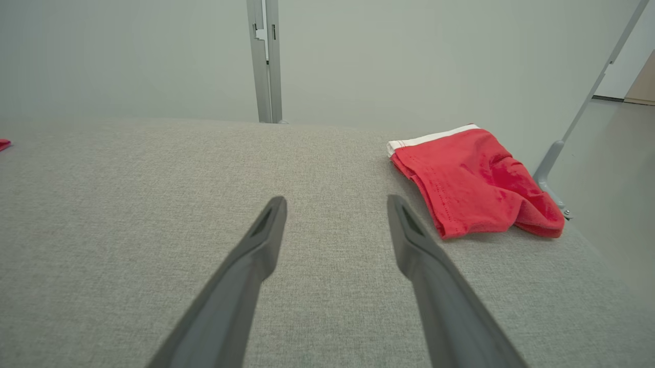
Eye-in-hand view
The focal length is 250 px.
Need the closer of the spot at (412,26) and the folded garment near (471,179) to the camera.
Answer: The folded garment near (471,179)
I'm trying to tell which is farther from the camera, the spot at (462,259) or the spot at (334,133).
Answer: The spot at (334,133)
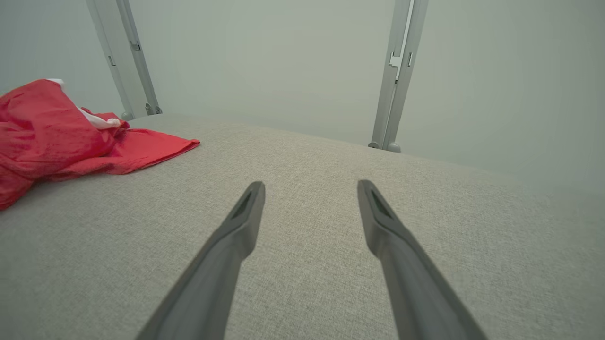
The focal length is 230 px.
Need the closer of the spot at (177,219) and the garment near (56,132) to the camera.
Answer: The spot at (177,219)
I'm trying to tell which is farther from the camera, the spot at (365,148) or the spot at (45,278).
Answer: The spot at (365,148)
